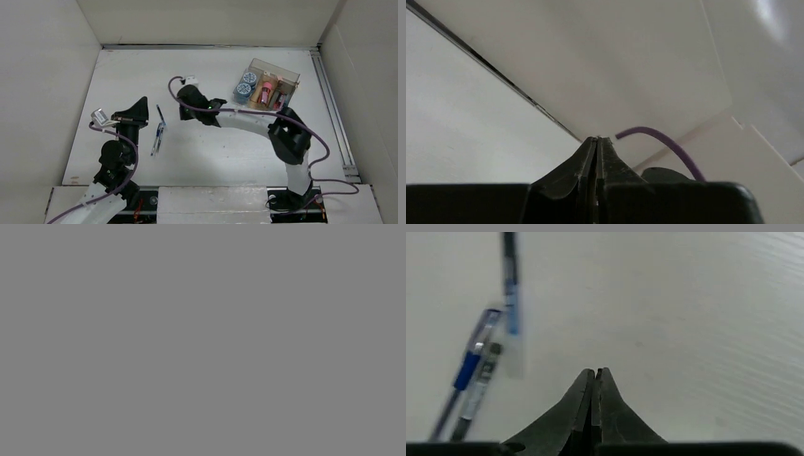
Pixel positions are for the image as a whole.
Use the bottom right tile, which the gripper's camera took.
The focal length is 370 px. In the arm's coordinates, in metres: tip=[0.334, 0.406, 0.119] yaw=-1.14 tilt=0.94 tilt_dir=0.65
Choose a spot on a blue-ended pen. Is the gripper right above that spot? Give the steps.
Blue-ended pen: pixel (507, 242)
Where the gripper would land: (642, 363)
Offset right in the image ≈ -0.092 m
Offset up in the image ≈ 0.082 m
Image right, in the arm's axes = (cos(yaw), sin(yaw)) = (cos(-1.14), sin(-1.14)) = (0.418, -0.909)
Image up, in the arm's axes = (-sin(yaw), cos(yaw)) = (0.909, 0.418)
Move = offset right · image right + offset up · image up = -0.092 · (0.418, -0.909) + 0.082 · (0.909, 0.418) = (0.036, 0.118) m
Target = tip + move = (0.334, 0.406) + (0.036, 0.118) = (0.370, 0.524) m
Length of the move = √(0.036² + 0.118²) = 0.123 m
Lined up (within 0.02 m)? 0.123 ≥ 0.02, so no
